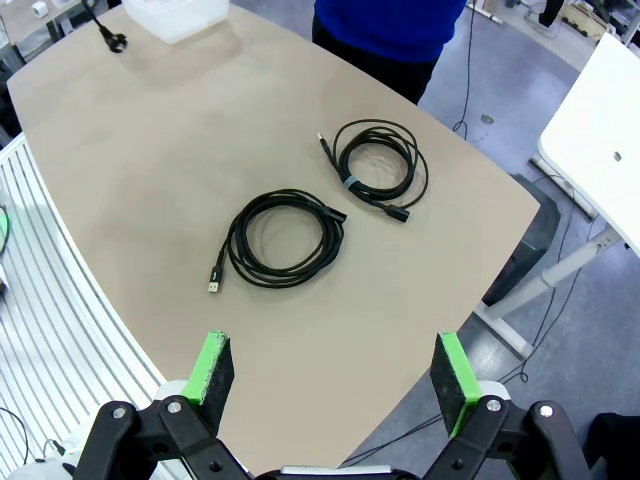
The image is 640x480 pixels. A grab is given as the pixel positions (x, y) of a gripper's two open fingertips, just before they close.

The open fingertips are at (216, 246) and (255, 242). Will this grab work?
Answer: Yes

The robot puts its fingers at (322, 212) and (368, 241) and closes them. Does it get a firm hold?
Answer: No

